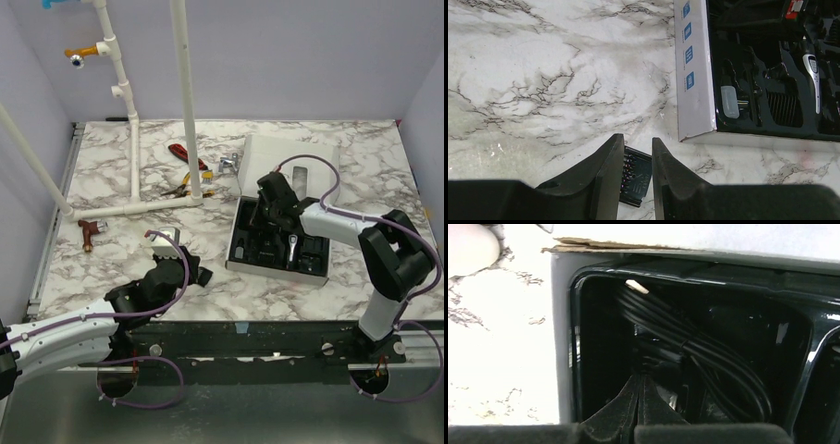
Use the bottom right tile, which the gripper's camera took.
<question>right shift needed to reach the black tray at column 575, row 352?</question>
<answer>no</answer>
